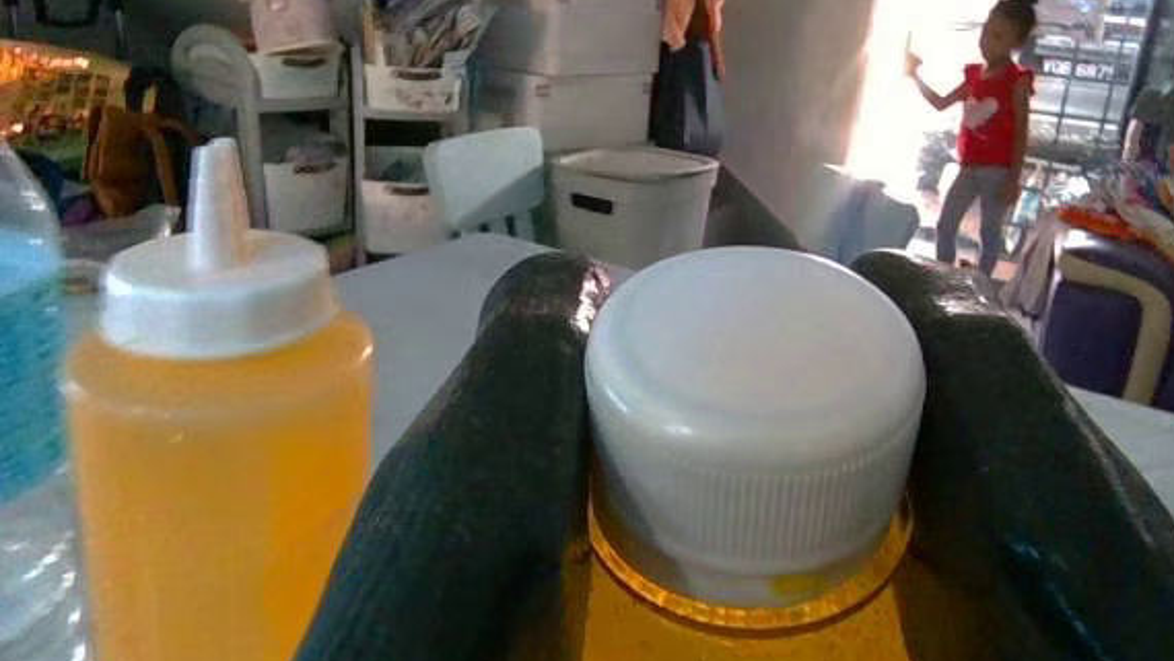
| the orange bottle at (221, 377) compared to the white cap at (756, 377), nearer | white cap |
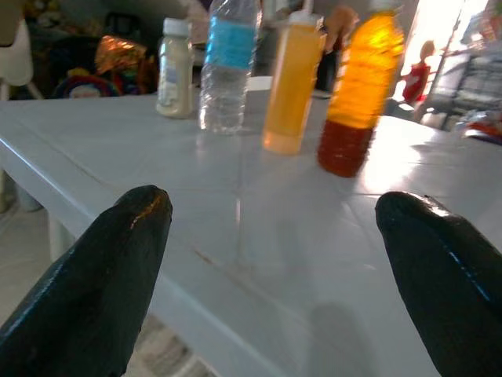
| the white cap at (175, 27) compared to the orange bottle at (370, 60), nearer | orange bottle |
